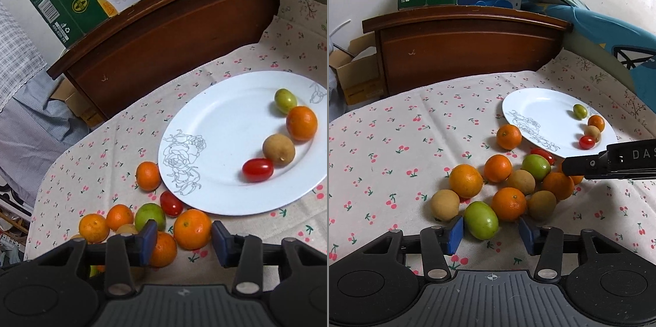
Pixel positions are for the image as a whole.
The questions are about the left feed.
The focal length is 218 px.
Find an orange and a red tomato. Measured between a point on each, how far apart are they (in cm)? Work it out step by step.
Orange: at (192, 229), depth ≈ 16.3 cm
Red tomato: at (258, 169), depth ≈ 16.9 cm
Difference across the image ≈ 7.0 cm
Depth difference = 16.9 - 16.3 = 0.6 cm
Distance = sqrt(difference across the image^2 + depth difference^2) = sqrt(7.0^2 + 0.6^2) = 7.0 cm
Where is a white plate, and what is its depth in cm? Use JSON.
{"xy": [215, 118], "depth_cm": 25.6}
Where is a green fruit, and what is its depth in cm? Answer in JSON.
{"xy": [286, 100], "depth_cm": 19.4}
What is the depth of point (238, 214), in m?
0.16
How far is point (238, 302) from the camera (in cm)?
5.0
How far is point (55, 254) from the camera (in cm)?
7.3
